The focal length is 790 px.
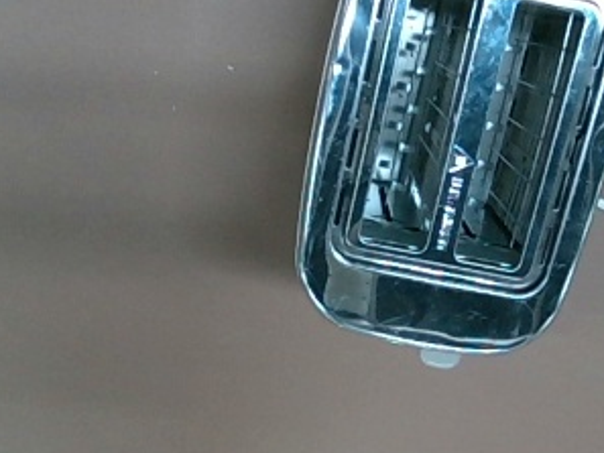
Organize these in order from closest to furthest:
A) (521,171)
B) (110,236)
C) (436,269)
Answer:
(436,269) → (521,171) → (110,236)

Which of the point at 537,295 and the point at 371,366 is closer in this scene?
the point at 537,295

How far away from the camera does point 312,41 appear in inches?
22.12

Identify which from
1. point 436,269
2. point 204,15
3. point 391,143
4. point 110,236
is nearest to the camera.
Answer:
point 436,269

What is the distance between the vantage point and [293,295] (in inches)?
24.15

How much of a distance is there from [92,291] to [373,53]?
0.33 meters

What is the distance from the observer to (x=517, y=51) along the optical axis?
0.49m

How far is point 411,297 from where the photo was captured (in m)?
0.42

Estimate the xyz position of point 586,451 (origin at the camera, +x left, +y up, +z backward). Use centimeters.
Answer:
(-23.6, -18.8, -63.7)

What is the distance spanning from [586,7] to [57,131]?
1.262 ft

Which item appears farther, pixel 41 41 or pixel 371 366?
pixel 371 366

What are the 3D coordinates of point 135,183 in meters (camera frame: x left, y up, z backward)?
(0.122, 0.032, -0.597)

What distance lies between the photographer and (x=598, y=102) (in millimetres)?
390

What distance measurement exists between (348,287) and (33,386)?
339 mm

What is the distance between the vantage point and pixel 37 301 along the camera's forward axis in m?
0.63

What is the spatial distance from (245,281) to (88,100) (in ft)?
0.58

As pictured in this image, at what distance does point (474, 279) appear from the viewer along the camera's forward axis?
419 mm

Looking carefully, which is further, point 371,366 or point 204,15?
point 371,366

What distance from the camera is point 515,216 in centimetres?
44.7

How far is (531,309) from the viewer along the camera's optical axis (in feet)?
1.39

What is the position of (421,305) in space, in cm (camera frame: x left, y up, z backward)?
(-6.5, -4.3, -42.1)

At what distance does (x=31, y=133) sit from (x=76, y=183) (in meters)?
0.05

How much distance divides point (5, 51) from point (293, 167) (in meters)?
0.22
